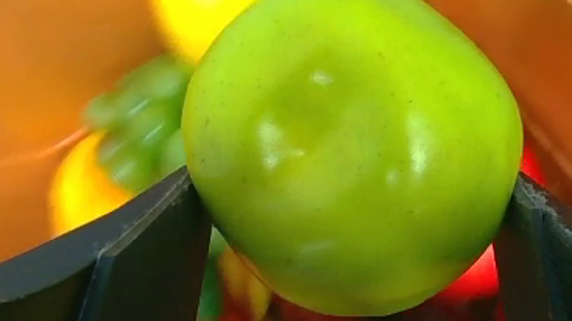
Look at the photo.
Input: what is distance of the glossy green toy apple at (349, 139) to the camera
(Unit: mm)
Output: Estimated at 108 millimetres.
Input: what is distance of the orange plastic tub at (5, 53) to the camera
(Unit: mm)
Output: Estimated at 220 millimetres.
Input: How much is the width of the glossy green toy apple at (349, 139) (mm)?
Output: I'd estimate 68 millimetres.
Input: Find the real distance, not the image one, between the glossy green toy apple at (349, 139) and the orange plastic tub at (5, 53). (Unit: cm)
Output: Somewhere around 17.2 centimetres.
